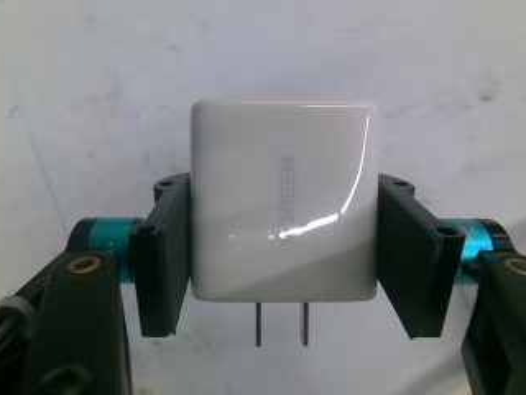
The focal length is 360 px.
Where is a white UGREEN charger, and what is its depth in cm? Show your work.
Location: (285, 171)
Opposite edges: (284, 102), (284, 300)
Size in pixels = 300 − 102 = 198 px
True size ≈ 5.1 cm
Depth = focal length × true size / size in pixels = 360 × 5.1 / 198 = 9.3 cm
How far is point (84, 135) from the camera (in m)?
0.189
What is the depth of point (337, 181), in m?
0.092
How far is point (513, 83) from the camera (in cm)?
19.7
